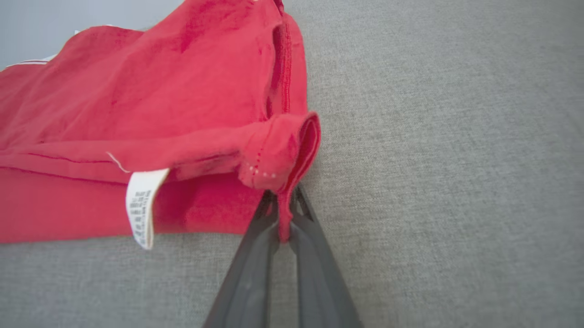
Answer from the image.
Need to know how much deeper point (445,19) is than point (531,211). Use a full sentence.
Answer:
In this image, point (445,19) is behind point (531,211) by roughly 8.5 cm.
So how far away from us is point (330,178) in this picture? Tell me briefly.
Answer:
The scene depth at point (330,178) is 11.5 cm.
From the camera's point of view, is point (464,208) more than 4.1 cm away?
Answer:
Yes.
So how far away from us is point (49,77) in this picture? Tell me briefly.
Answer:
Point (49,77) appears at a camera distance of 19.1 cm.
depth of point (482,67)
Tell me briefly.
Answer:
Point (482,67) lies at roughly 14.2 cm from the camera.
